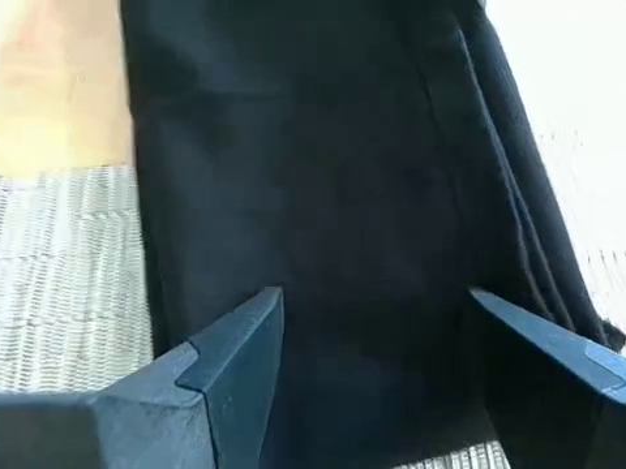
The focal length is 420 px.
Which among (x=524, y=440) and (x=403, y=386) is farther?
(x=403, y=386)

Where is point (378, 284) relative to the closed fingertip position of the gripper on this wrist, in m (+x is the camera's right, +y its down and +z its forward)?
(0.002, -0.005, 0.010)

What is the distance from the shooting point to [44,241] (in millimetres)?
139

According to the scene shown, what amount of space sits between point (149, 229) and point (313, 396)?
0.070m

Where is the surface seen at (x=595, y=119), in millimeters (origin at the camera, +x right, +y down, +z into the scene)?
(101, -41, 145)

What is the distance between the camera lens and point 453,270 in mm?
117

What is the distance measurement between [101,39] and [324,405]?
16.1cm

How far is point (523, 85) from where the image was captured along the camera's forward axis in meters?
0.152

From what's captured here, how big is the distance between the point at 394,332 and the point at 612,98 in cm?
12.2

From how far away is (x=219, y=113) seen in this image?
0.141 meters

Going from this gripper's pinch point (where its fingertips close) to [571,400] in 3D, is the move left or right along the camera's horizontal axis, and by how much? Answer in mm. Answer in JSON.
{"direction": "right", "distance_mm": 23}

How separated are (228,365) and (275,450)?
54mm

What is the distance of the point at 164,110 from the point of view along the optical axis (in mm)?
144

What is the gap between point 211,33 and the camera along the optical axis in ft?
0.507

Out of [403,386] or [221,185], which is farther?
[221,185]

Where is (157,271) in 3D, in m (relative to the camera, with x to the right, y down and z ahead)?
(-0.046, 0.011, 0.127)

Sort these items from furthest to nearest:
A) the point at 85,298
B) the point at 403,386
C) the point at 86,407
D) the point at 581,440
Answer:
the point at 85,298, the point at 403,386, the point at 581,440, the point at 86,407

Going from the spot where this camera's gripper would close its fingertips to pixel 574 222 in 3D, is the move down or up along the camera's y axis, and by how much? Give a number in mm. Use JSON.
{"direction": "up", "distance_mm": 23}

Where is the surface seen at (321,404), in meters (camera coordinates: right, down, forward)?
(0.002, 0.045, 0.110)

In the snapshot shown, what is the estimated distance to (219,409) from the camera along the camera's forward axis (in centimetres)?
6.2

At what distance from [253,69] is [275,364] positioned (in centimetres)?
10.1

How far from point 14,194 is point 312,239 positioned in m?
0.103

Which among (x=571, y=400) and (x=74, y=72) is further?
(x=74, y=72)

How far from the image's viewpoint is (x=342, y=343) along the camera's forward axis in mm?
115

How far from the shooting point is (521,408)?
76 millimetres

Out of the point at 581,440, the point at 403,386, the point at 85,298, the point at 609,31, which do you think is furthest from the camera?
the point at 609,31

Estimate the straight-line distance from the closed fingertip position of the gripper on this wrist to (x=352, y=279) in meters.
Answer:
0.014
